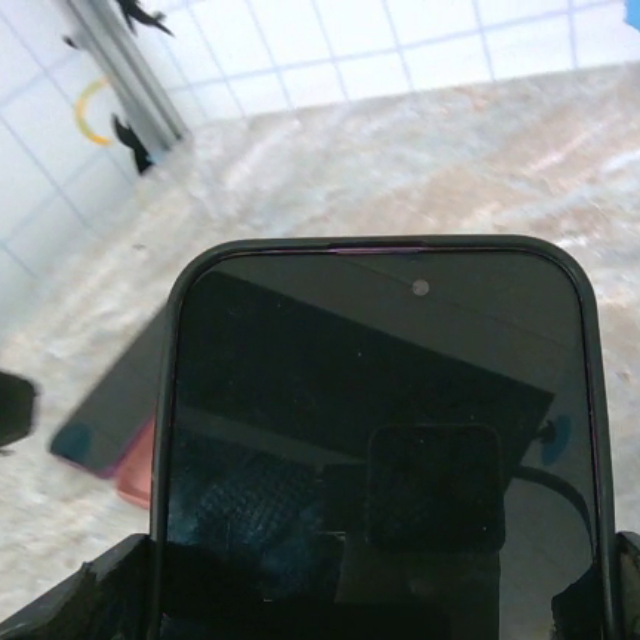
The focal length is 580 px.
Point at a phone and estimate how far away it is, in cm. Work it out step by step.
Pixel: (384, 532)
Endpoints: (156, 474), (609, 471)
Apparent size = sqrt((609 - 156)^2 + (474 - 471)^2) = 453 px
Real size ≈ 7.1 cm
Distance = focal length * real size / apparent size = 580 * 7.1 / 453 = 9.1 cm
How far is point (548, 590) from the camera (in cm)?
8.4
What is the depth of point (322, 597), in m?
0.087
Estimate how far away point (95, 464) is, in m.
0.320
